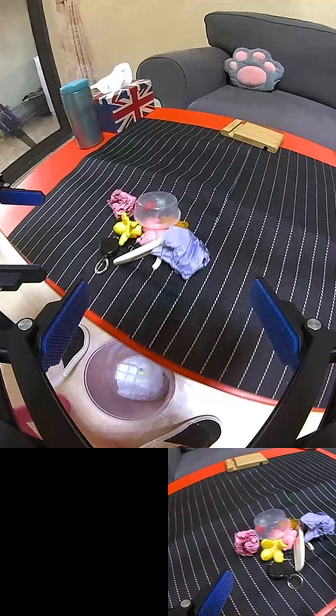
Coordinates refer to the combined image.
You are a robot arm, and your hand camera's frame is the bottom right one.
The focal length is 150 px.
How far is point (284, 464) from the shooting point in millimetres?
418

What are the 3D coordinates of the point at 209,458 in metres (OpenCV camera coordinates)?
(-0.218, -0.336, 0.637)

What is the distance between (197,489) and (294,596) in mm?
353

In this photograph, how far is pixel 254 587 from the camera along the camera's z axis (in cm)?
19.7

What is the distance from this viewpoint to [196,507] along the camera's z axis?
0.333 m

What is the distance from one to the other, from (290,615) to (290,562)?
7.8 centimetres

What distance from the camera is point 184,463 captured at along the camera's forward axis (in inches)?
26.52

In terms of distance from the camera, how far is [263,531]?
0.725 ft

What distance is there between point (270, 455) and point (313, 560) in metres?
0.412

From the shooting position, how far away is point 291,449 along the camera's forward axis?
19.70 inches

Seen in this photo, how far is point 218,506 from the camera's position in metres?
0.321

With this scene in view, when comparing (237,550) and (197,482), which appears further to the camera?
(197,482)

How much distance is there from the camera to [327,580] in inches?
7.10

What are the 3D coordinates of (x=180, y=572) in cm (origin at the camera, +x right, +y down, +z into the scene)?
(-12.4, 6.5, 23.0)

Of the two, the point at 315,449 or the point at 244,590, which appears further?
the point at 315,449

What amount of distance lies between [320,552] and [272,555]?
2.95 inches

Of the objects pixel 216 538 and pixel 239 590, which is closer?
pixel 239 590
